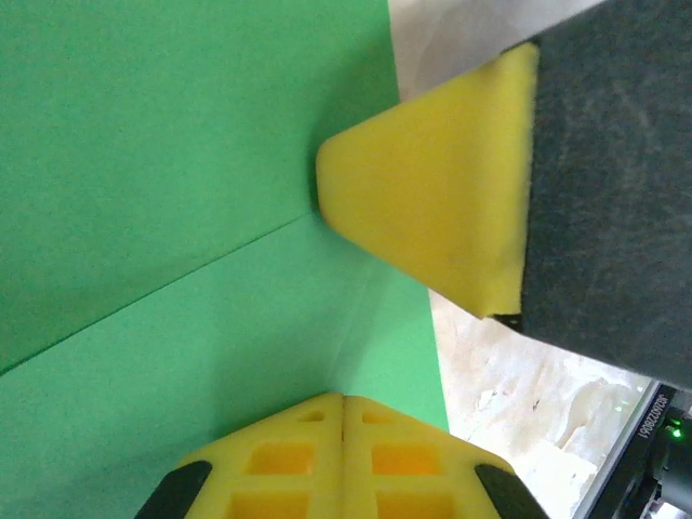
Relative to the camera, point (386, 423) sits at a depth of 3.1in.
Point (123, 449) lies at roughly 2.6in from the camera.
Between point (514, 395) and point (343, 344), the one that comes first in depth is point (343, 344).
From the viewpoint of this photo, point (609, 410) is 9.3in away.
